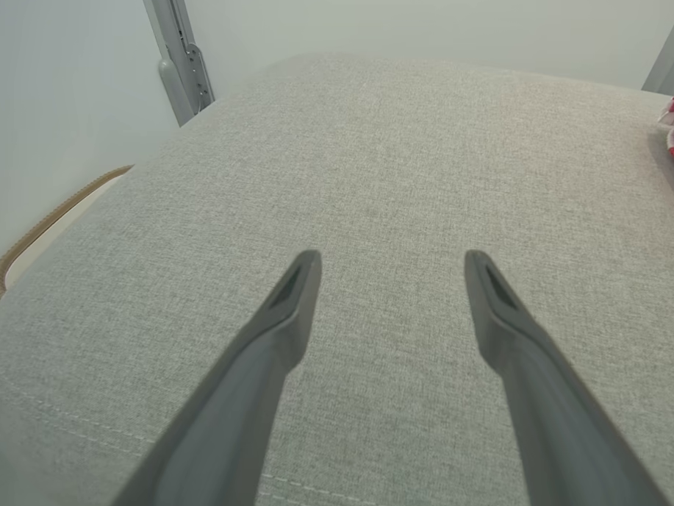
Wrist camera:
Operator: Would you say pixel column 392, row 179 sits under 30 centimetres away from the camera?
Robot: yes
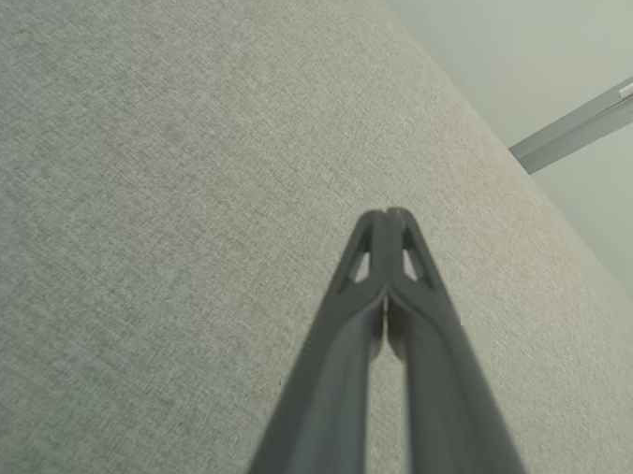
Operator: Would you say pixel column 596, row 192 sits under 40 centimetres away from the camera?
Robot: no
